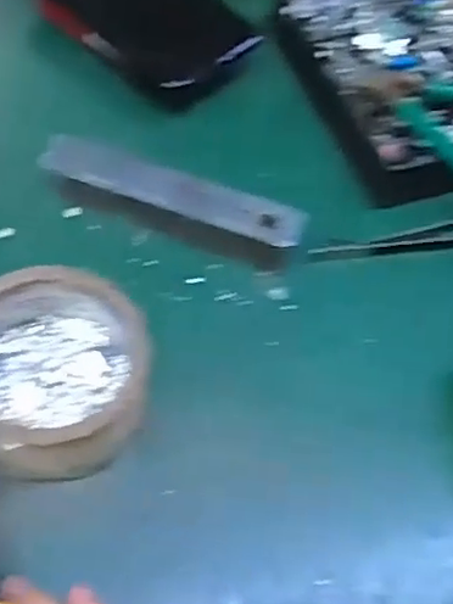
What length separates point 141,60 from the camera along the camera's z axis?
46.2 cm

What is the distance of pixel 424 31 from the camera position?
1.542 feet

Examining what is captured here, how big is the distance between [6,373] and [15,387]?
0.011m

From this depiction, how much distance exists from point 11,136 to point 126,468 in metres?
0.203

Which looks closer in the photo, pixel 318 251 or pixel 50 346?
pixel 50 346

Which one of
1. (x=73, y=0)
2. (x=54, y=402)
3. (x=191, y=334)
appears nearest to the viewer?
(x=54, y=402)

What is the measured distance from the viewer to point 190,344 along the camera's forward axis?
37.9 cm

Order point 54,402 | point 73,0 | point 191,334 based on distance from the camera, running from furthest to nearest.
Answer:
point 73,0
point 191,334
point 54,402

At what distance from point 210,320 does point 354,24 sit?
0.226 metres

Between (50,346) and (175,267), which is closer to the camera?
(50,346)

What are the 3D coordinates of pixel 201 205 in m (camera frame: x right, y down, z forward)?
(-0.013, -0.050, 0.390)

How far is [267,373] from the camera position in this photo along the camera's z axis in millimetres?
382

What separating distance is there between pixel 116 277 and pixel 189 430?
3.48 inches

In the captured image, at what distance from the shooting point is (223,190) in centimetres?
39.8

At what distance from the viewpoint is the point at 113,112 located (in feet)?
1.452

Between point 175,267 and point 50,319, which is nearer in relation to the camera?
point 50,319

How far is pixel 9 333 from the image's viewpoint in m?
0.357

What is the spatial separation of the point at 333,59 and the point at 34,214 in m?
0.207

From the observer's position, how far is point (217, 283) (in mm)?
396

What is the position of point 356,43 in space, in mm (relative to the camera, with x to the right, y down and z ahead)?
(79, -158, 471)

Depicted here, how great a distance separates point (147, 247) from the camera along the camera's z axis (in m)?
0.402

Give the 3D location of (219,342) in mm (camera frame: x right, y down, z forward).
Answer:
(-4, 21, 383)

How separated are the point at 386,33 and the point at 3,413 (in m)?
0.325
